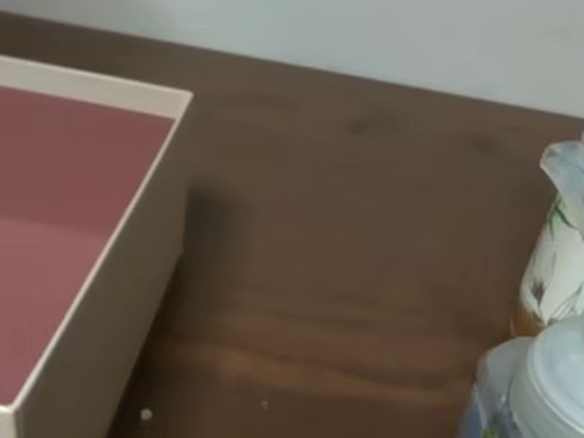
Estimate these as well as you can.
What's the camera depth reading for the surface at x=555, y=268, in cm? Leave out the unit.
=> 32.7
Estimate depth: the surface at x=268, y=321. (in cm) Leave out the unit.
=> 35.8
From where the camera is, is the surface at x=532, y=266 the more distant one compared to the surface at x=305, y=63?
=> Nope
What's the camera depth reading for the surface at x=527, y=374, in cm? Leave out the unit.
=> 17.1
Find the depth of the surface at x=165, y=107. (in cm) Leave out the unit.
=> 34.5
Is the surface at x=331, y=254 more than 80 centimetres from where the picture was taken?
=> Nope
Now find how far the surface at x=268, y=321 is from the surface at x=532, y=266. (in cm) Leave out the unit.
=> 12.7
